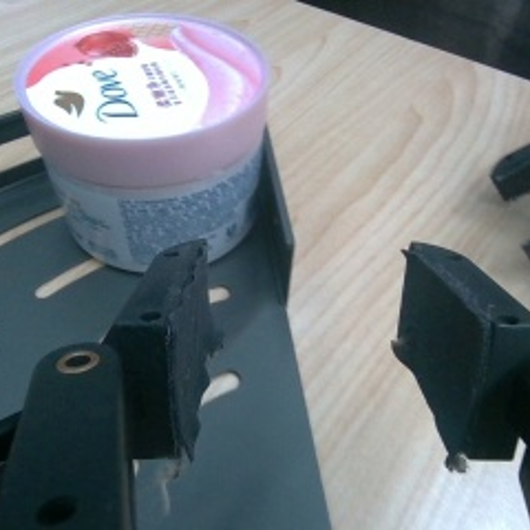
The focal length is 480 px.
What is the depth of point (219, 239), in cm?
20.6
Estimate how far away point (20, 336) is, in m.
0.19
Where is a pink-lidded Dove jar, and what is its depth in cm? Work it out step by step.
Pixel: (140, 85)
Edges: (42, 157), (262, 122)
Apparent size = sqrt((262 - 42)^2 + (157 - 122)^2) = 223 px
Real size: about 8.2 cm
Distance = focal length * real size / apparent size = 480 * 8.2 / 223 = 17.7 cm
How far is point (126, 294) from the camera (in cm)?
20.2
